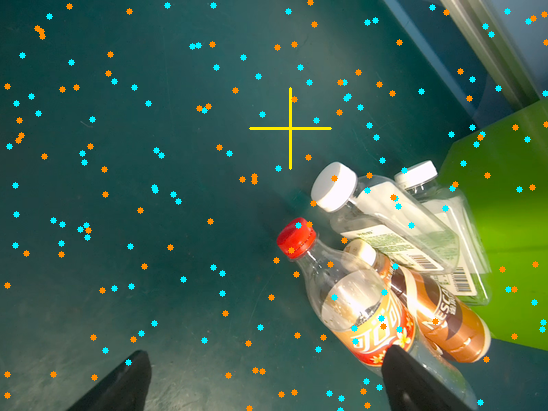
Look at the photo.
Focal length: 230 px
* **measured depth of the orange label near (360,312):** 17 centimeters
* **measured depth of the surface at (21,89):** 15 centimeters
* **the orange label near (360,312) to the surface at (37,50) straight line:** 28 centimeters
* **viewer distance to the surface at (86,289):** 14 centimeters
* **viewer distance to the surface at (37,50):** 16 centimeters
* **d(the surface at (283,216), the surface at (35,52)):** 21 centimeters
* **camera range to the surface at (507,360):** 36 centimeters
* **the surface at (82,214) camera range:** 15 centimeters
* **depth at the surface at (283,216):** 22 centimeters
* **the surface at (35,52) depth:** 15 centimeters
